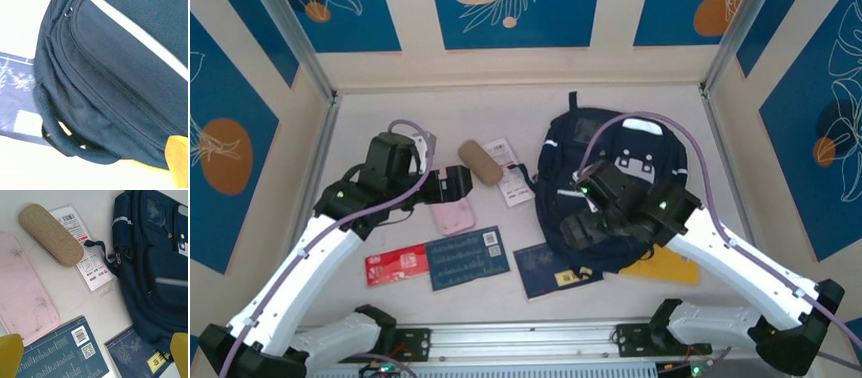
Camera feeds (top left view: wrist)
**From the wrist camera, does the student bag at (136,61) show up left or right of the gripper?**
right

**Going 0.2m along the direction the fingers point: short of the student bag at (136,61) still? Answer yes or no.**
no

